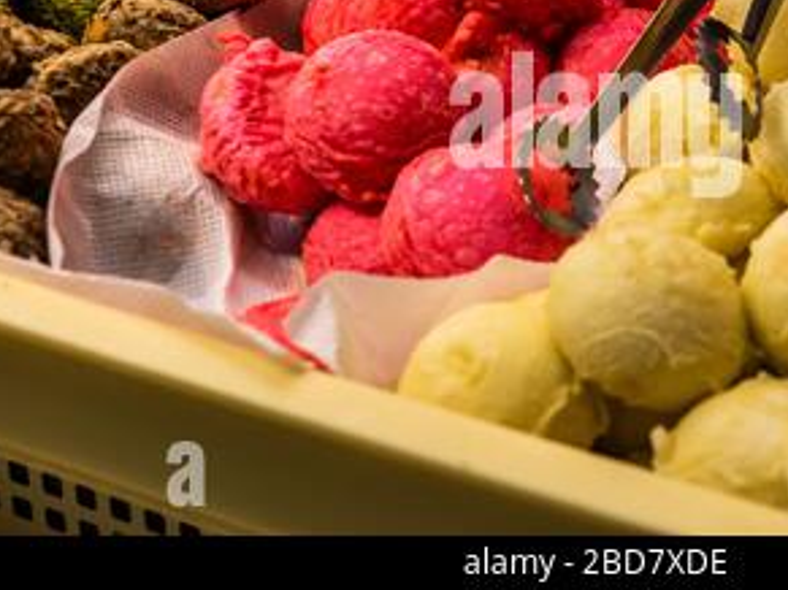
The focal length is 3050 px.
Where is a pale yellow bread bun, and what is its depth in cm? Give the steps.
Pixel: (505, 372)
Edge pixels: (423, 339), (607, 418)
Size in pixels = sqrt((607 - 423)**2 + (418 - 339)**2) = 200 px
Real size ~ 6.9 cm
Depth = focal length * real size / size in pixels = 3050 * 6.9 / 200 = 105.2 cm
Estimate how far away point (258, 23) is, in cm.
128.3
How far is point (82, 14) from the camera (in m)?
1.278
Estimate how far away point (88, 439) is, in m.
1.067
